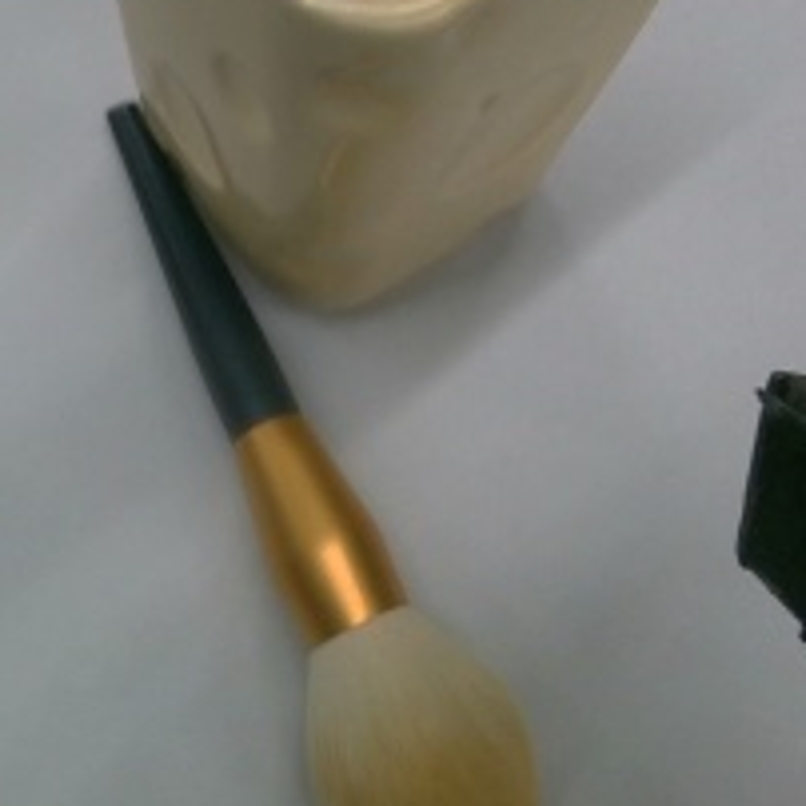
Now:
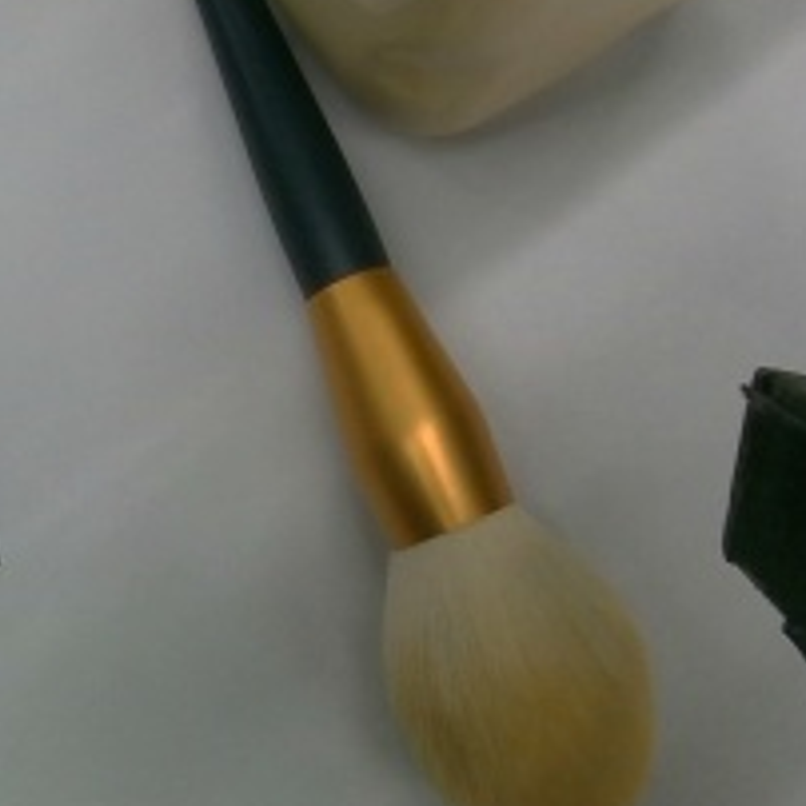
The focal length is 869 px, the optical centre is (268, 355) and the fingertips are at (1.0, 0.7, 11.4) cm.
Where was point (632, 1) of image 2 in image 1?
[475, 203]
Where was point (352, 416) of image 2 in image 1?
[270, 535]
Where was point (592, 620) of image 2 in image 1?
[474, 698]
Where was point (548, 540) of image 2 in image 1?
[437, 634]
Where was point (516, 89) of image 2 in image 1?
[393, 273]
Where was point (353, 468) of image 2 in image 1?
[273, 583]
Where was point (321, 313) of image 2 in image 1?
[244, 453]
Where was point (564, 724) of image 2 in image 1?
[452, 787]
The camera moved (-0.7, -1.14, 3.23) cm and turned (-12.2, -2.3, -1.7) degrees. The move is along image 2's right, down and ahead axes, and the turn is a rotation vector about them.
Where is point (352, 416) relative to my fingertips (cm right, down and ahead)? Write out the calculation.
Match in image 1: (270, 535)
Lens distortion: small
Without the rotation = (270, 535) rotated by (12.2, 2.3, 1.7) degrees = (302, 348)
Disparity in y = 348 - 416 = -68 px
Pixels from centre = 348 - 355 = -7 px
Depth = (focal length * move down - pixels from centre * move ahead) / disparity = (869 * (-1.14) - (-7) * 3.23) / (-68) = (-990.66 - (-22.61)) / (-68) = -968.05 / (-68) = 14.2 cm
Right of the camera = (x - centre x) * depth / focal length = (352 - 268) * 14.2 / 869 = 1.4 cm
Down from the camera = (y - centre y) * depth / focal length = (416 - 355) * 14.2 / 869 = 1.0 cm
Offset = (right, down, depth) - fingertips = (1.4, 1.0, 14.2) - (1.0, 0.7, 11.4) = (0.4, 0.3, 2.8) cm
Between the fingers? no
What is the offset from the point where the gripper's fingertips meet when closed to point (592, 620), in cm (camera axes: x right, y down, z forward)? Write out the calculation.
Match in image 1: (474, 698)
Lens distortion: small
Without the rotation = (474, 698) rotated by (12.2, 2.3, 1.7) degrees = (491, 506)
Disparity in y = 506 - 620 = -114 px
Pixels from centre = 506 - 355 = 151 px
Depth = (focal length * move down - pixels from centre * move ahead) / disparity = (869 * (-1.14) - 151 * 3.23) / (-114) = (-990.66 - 487.73) / (-114) = -1478.39 / (-114) = 13.0 cm
Right of the camera = (x - centre x) * depth / focal length = (592 - 268) * 13.0 / 869 = 4.8 cm
Down from the camera = (y - centre y) * depth / focal length = (620 - 355) * 13.0 / 869 = 4.0 cm
Offset = (right, down, depth) - fingertips = (4.8, 4.0, 13.0) - (1.0, 0.7, 11.4) = (3.8, 3.3, 1.6) cm
Between the fingers? no
